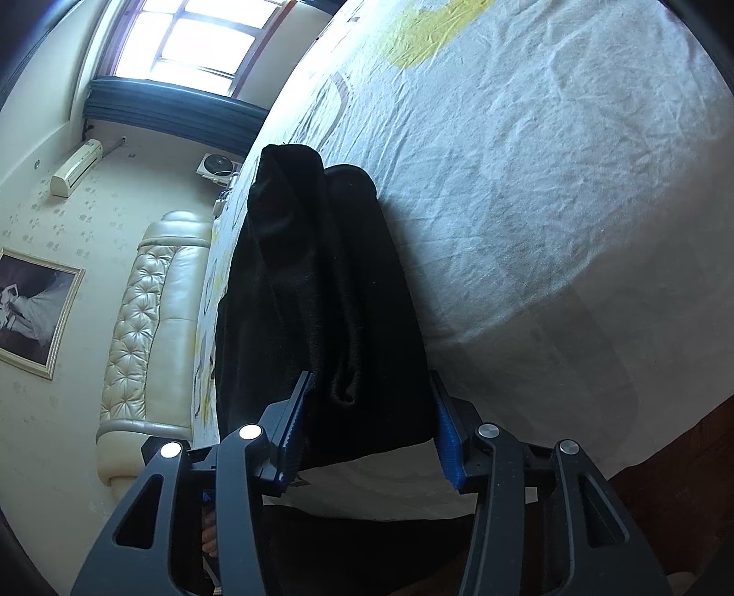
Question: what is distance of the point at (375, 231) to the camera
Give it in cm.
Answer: 12.4

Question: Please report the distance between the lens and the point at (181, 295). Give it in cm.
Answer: 133.2

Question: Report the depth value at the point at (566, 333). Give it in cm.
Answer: 7.1

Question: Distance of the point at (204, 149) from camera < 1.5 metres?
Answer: no

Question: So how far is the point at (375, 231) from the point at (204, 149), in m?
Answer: 3.192

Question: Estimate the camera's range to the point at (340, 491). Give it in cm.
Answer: 20.9

